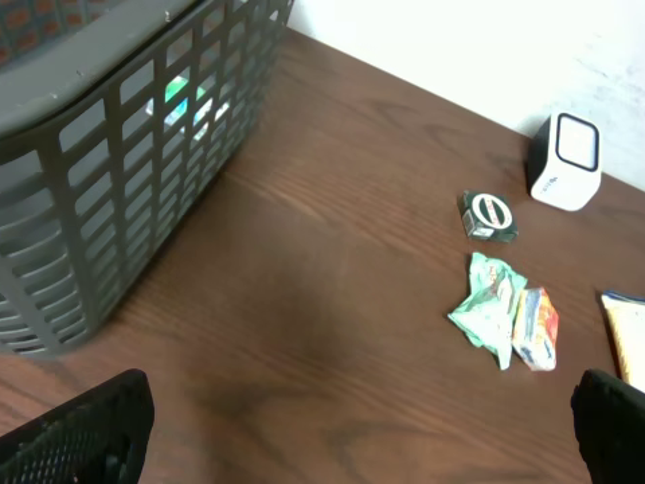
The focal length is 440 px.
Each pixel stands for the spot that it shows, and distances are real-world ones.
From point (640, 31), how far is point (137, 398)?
72.6cm

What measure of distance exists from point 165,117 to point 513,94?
588 millimetres

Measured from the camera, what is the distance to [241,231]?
0.458 metres

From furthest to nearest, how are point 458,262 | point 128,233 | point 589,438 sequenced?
point 458,262 > point 128,233 > point 589,438

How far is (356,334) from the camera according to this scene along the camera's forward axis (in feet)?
1.388

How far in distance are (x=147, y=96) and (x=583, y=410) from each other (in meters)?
0.222

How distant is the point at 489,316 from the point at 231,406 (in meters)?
0.260

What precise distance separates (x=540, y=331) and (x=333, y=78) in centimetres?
45.3

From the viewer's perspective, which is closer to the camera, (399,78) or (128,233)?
(128,233)

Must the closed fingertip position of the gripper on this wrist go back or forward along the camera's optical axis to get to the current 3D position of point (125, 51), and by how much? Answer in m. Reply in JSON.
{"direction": "forward", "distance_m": 0.081}

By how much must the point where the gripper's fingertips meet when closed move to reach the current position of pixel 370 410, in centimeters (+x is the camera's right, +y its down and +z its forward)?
(3.6, 11.6, 28.9)

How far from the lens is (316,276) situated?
44.9 centimetres

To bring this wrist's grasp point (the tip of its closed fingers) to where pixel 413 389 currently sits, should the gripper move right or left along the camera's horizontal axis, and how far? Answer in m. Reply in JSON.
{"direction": "right", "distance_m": 0.079}

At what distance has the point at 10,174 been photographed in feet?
0.590

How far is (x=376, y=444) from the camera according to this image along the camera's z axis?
36.9cm

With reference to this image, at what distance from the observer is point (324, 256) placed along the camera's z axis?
1.528 ft

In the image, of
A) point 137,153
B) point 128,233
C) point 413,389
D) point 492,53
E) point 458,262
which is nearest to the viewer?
point 137,153

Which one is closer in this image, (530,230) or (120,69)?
(120,69)

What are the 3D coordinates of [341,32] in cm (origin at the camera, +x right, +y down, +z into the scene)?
(3.2, -32.6, 68.0)

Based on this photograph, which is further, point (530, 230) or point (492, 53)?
point (492, 53)

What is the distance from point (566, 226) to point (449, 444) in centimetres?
38.0

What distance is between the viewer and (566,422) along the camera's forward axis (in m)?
0.422

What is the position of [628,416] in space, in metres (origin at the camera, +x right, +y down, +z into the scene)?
(0.052, 0.030, 0.070)

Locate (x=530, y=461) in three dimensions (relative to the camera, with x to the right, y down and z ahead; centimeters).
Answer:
(19.5, 20.6, 39.0)

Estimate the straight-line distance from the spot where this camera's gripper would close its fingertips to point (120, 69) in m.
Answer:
0.160

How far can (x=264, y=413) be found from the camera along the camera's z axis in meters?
0.362

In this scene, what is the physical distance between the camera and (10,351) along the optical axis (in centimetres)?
31.2
